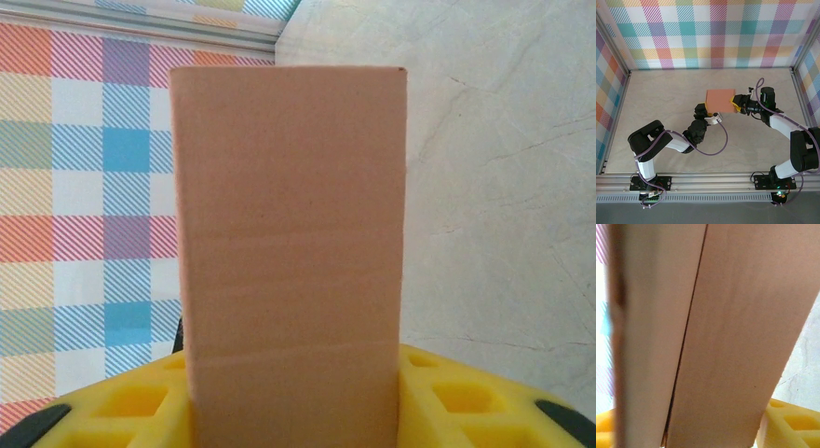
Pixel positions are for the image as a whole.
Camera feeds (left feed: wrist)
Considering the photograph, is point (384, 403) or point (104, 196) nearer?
point (384, 403)

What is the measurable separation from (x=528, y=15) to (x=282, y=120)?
0.782 ft

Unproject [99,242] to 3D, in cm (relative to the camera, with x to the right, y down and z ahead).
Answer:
(-38.0, 3.3, 71.1)

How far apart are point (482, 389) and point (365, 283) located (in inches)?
1.17

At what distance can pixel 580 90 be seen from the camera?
19.1 cm

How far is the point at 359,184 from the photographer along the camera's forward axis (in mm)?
67

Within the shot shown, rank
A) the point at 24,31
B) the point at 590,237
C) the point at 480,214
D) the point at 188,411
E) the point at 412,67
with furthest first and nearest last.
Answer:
the point at 24,31
the point at 412,67
the point at 480,214
the point at 590,237
the point at 188,411

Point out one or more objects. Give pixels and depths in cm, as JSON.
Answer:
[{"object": "box", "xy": [289, 188], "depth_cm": 6.5}]

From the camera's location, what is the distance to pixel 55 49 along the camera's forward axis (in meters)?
0.68

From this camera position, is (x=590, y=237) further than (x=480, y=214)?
No

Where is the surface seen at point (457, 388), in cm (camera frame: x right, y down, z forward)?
(3.2, 3.2, 7.0)

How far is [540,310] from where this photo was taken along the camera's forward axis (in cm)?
21.3

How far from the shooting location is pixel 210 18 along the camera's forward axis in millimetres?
716

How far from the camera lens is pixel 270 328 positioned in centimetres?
6.8

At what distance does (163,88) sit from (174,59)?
6.6 centimetres

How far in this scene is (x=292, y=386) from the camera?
0.07m

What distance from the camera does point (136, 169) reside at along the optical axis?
0.73m

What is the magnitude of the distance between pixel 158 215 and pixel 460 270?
623mm
